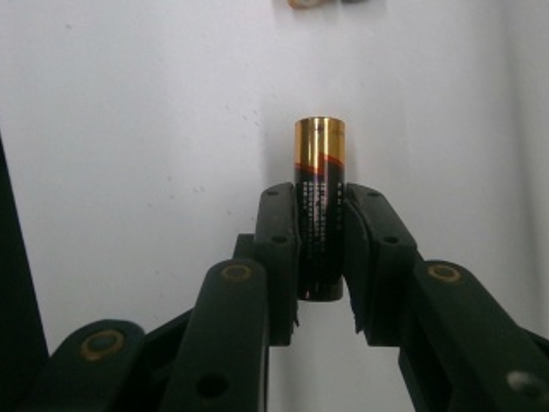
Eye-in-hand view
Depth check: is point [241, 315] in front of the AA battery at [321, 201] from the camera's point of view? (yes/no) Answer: yes
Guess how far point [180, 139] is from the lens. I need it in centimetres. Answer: 12.4 cm
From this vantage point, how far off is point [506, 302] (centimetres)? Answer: 12.7 cm
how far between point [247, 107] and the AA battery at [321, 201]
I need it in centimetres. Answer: 4.5 cm
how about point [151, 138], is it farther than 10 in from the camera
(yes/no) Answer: no
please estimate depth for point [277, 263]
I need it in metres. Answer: 0.077 m
